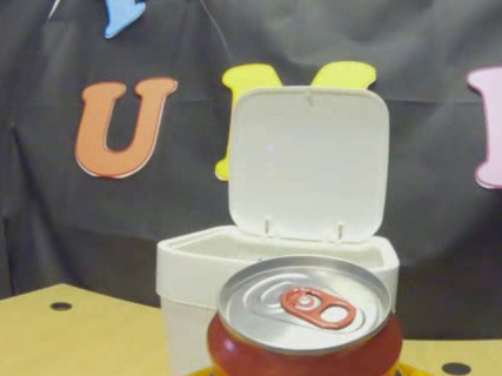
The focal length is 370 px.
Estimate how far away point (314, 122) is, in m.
0.433
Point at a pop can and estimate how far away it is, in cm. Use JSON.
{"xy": [306, 334], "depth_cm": 9.8}
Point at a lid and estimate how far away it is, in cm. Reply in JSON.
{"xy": [306, 131], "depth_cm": 43.6}
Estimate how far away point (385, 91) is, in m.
0.747
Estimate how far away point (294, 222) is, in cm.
45.5
